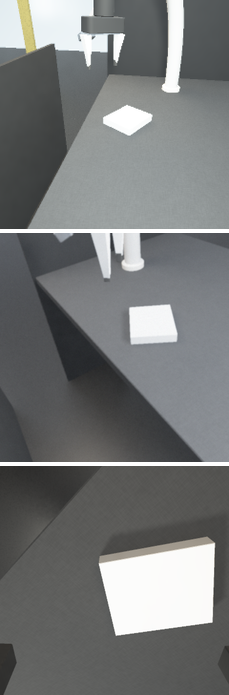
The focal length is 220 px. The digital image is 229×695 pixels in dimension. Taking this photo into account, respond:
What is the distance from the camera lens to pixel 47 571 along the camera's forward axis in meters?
0.310

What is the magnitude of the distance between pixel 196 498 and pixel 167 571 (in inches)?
3.66

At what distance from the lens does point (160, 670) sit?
1.340ft

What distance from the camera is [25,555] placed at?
0.980ft

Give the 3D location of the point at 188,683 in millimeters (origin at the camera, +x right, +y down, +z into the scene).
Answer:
(139, 194, 425)

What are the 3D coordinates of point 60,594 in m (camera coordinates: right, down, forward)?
(-0.081, 0.021, 0.329)

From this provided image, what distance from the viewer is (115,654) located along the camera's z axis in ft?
1.273

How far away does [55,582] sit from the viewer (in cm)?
31.9

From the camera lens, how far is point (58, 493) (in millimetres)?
888

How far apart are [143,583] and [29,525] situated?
809 mm

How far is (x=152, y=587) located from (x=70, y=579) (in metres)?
0.116

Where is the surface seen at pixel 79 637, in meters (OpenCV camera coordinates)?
(-0.058, 0.095, 0.369)

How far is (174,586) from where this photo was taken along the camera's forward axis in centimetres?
29.5

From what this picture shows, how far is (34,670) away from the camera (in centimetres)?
40.7

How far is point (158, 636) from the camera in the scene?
1.213 feet
